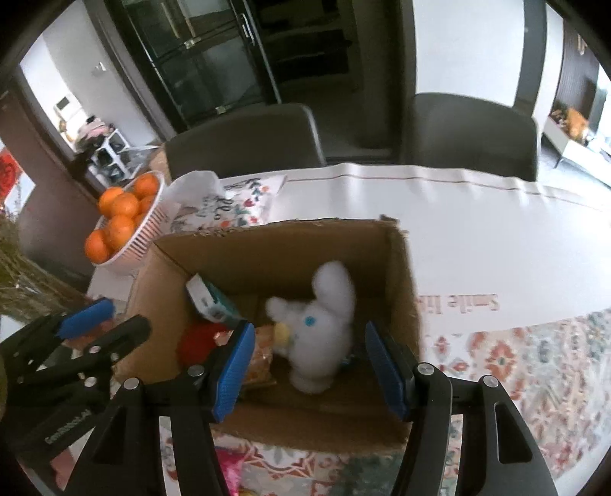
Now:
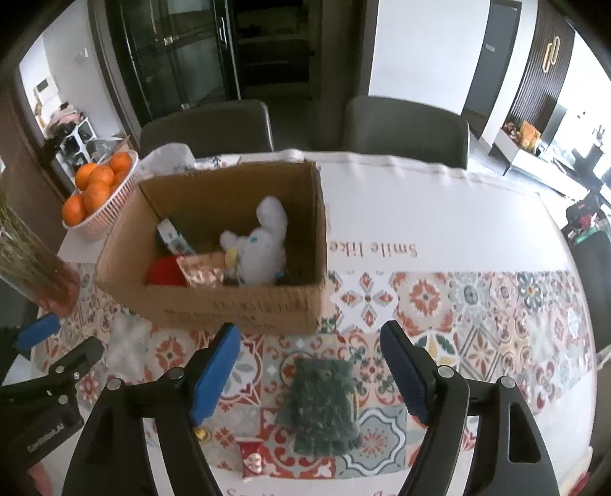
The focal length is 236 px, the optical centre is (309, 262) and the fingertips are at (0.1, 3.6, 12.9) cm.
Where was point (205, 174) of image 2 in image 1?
[238, 233]
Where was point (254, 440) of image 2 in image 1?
out of view
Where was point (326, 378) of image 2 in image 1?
[386, 462]
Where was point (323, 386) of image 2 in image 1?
[382, 471]
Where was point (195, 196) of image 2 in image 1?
[229, 256]
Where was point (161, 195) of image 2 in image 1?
[186, 253]
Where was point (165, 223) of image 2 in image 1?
[195, 282]
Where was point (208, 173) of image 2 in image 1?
[242, 231]
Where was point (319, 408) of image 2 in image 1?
[374, 490]
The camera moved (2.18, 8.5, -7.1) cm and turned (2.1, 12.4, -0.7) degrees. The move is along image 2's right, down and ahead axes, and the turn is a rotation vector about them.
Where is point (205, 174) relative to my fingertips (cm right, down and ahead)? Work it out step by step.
In image 1: (238, 233)
Lens distortion: too large to triangulate
Depth ≈ 23.8 cm
Right of the camera ≈ -11.9 cm
Down from the camera ≈ -10.1 cm
Offset = (right, down, depth) − fingertips = (-11.9, -10.1, 23.8) − (0.1, 3.6, 12.9) = (-12.0, -13.7, 10.9) cm
Is that point where the fingertips would close? no
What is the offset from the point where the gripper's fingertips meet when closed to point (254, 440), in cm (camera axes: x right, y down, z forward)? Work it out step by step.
In image 1: out of view, so can't triangulate
Depth ≈ 21.6 cm
Right of the camera ≈ -6.5 cm
Down from the camera ≈ 21.1 cm
Offset = (right, down, depth) − fingertips = (-6.5, 21.1, 21.6) − (0.1, 3.6, 12.9) = (-6.6, 17.5, 8.7) cm
Is that point where the fingertips would close? no
